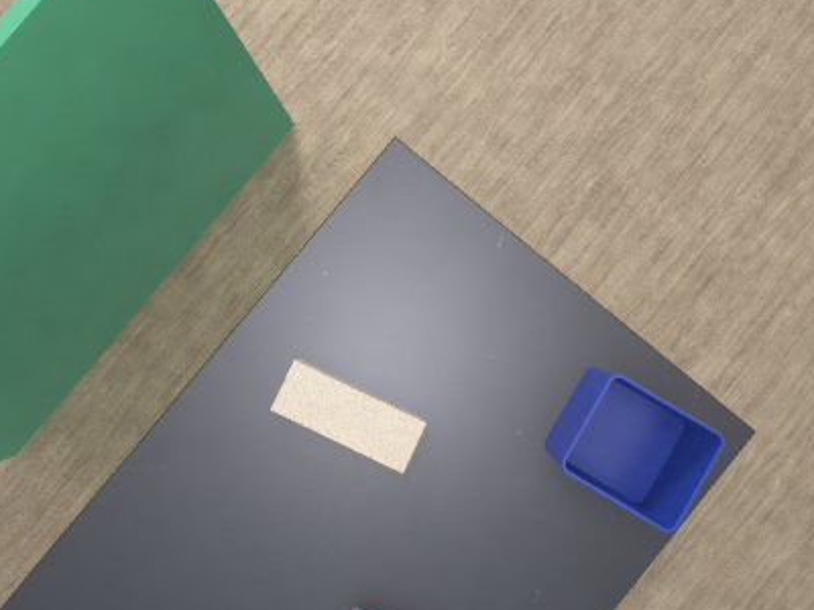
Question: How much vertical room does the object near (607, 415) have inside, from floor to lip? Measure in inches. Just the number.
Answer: 4

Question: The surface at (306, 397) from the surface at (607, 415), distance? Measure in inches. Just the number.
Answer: 14

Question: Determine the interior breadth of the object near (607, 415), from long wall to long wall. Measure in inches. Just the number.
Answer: 4

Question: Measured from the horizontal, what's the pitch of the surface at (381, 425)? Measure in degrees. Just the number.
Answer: 0

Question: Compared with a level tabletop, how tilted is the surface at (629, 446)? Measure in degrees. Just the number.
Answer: 0

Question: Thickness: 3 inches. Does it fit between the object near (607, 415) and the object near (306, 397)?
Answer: yes

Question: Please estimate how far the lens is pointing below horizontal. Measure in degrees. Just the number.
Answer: 89

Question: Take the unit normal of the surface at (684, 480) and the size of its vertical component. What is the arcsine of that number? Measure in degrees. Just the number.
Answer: 0

